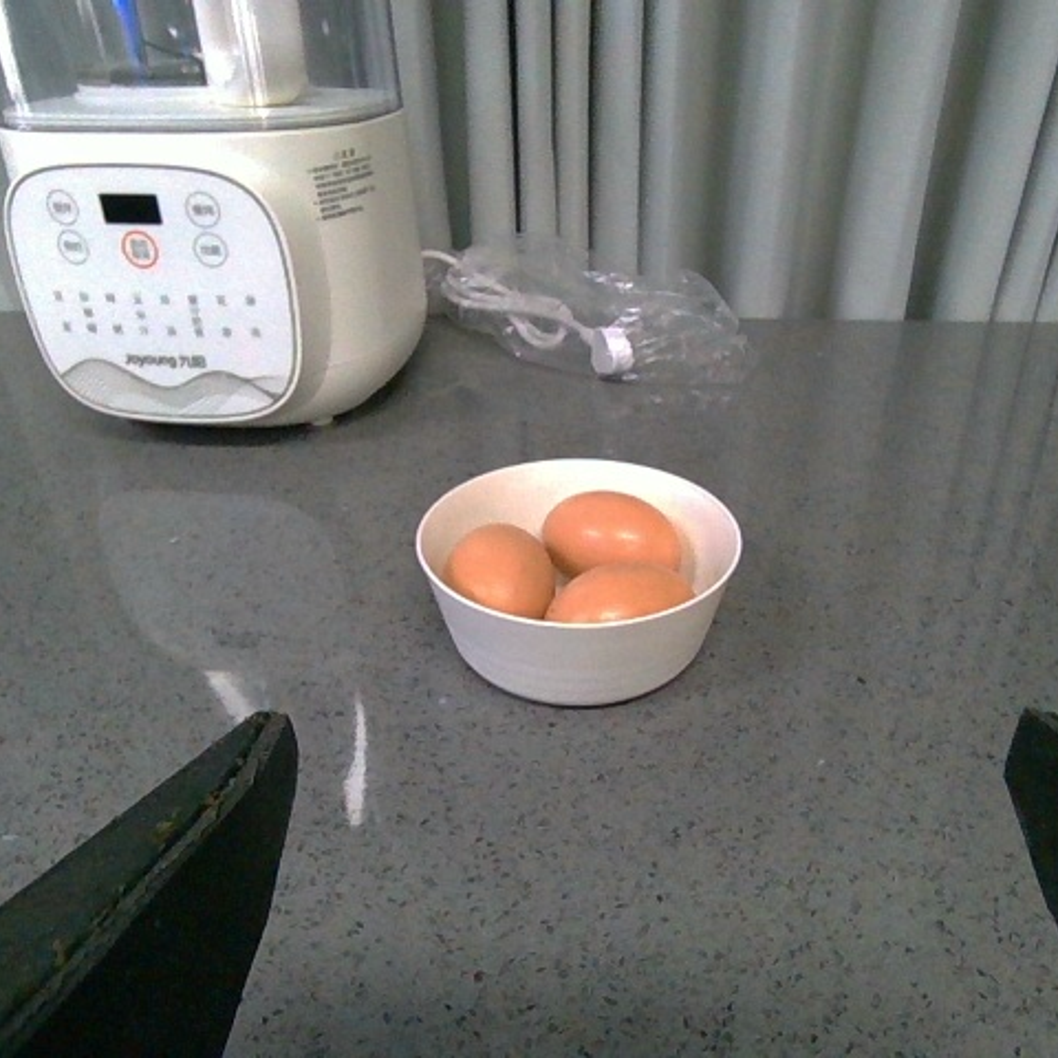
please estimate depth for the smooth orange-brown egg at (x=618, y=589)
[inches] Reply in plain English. The smooth orange-brown egg at (x=618, y=589) sits 11.5 inches from the camera.
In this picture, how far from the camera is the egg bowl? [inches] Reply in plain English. The camera is separated from the egg bowl by 11.1 inches.
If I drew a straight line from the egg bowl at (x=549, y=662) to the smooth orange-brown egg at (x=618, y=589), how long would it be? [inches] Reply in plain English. The straight-line distance between the egg bowl at (x=549, y=662) and the smooth orange-brown egg at (x=618, y=589) is 1.3 inches.
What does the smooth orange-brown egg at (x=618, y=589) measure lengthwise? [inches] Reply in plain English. In the real world, the longest dimension of the smooth orange-brown egg at (x=618, y=589) is about 1.8 inches.
